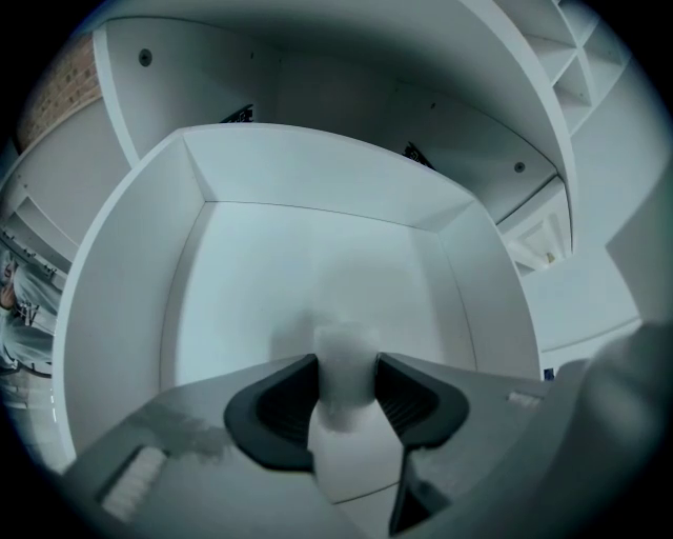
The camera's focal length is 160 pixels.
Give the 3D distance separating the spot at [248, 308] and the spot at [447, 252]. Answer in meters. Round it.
approximately 0.24 meters
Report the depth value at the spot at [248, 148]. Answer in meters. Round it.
approximately 0.09 meters
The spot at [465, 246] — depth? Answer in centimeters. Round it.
approximately 17 centimeters
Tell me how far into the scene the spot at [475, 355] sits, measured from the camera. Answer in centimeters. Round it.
approximately 14 centimeters
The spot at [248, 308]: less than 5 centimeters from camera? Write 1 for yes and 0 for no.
0
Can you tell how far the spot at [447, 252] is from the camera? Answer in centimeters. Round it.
approximately 20 centimeters
